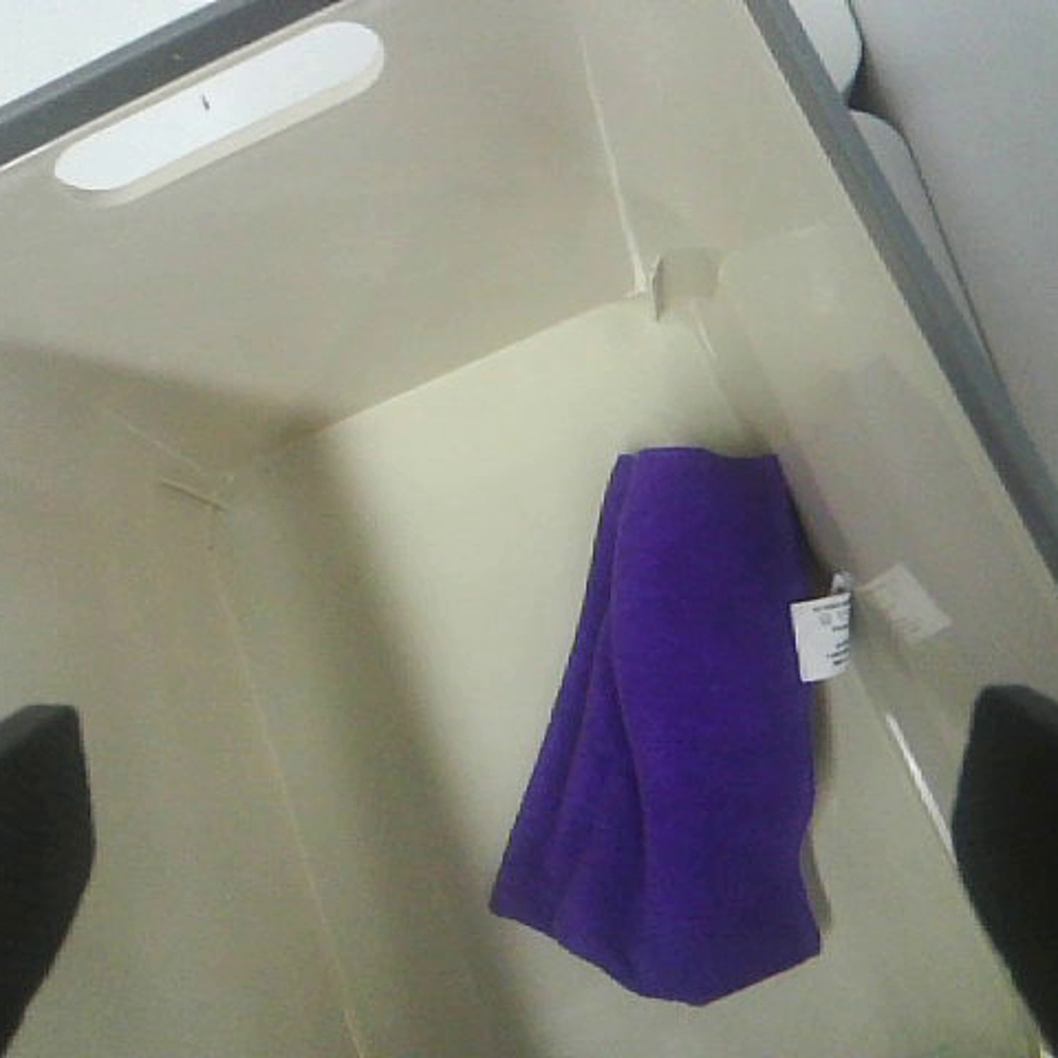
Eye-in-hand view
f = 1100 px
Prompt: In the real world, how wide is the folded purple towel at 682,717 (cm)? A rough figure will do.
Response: 9 cm, roughly.

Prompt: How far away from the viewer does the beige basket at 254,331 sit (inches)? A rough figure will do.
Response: Around 14 in.

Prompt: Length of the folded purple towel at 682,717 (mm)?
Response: 172 mm or so.

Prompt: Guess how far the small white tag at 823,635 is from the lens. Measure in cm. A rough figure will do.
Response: Its depth is about 36 cm.

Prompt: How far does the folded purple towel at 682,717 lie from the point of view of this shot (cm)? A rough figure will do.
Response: Close to 35 cm.

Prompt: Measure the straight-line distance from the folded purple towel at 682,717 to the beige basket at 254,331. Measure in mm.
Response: They're about 184 mm apart.

